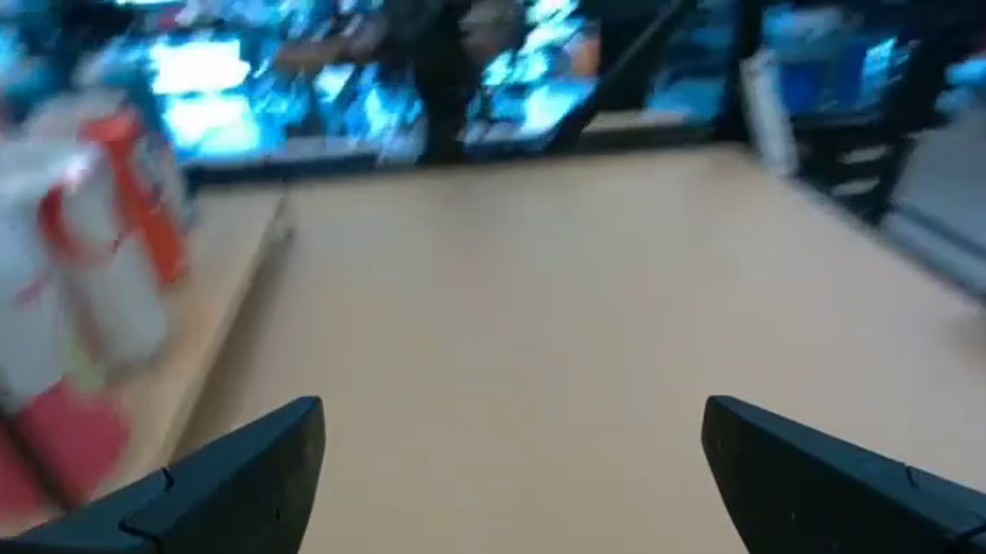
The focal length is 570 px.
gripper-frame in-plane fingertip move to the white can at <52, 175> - left 196 millimeters, up 31 millimeters
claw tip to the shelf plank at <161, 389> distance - 279 millimeters
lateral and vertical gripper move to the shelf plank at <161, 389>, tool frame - left 181 millimeters, down 90 millimeters
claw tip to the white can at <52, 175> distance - 258 millimeters
